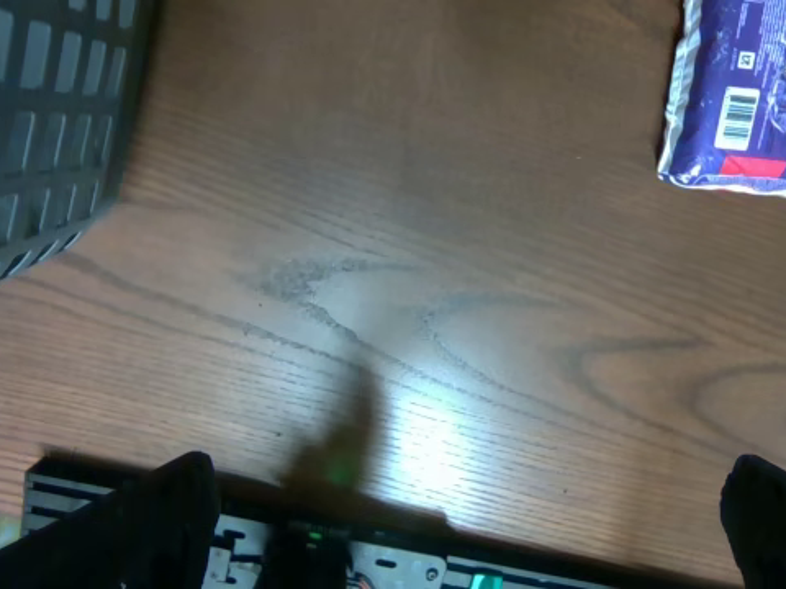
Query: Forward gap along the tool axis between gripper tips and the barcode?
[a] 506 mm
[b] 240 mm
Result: [b] 240 mm
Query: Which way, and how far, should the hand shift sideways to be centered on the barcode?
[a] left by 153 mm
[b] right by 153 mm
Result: [b] right by 153 mm
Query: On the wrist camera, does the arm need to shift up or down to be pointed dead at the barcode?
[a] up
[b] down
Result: [a] up
